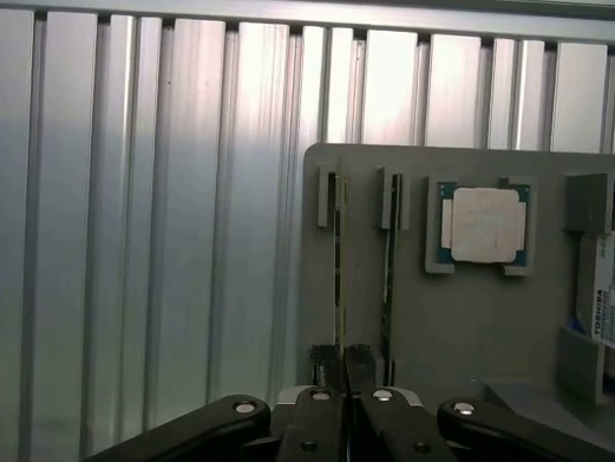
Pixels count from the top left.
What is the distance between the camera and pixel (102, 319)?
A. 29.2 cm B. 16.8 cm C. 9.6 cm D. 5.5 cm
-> A
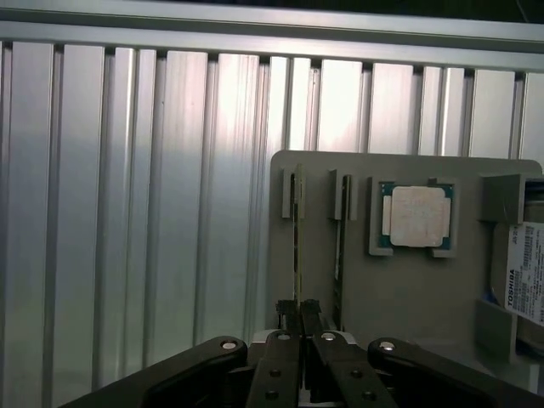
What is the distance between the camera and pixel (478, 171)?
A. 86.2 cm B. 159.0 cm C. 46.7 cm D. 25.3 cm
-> D
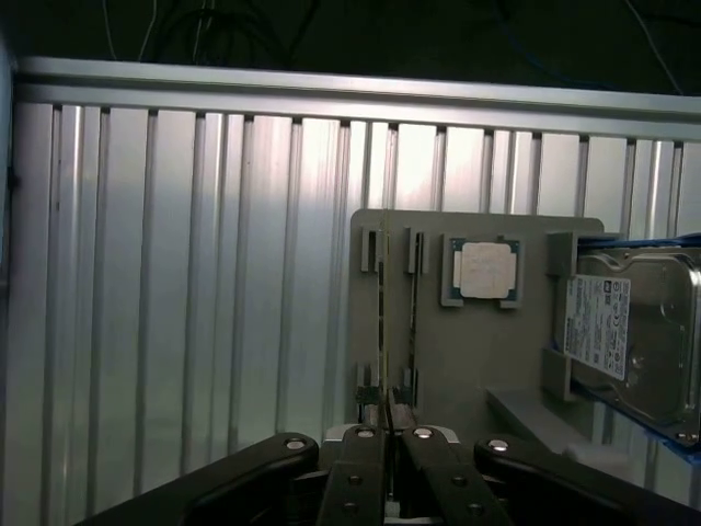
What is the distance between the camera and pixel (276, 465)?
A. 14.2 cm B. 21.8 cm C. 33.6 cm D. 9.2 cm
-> D
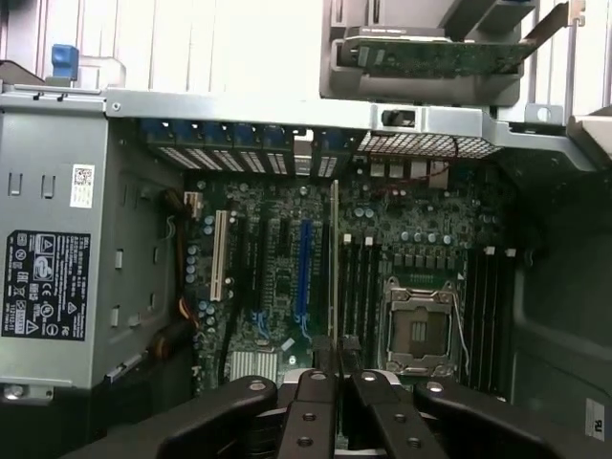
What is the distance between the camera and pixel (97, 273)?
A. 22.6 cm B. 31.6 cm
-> A
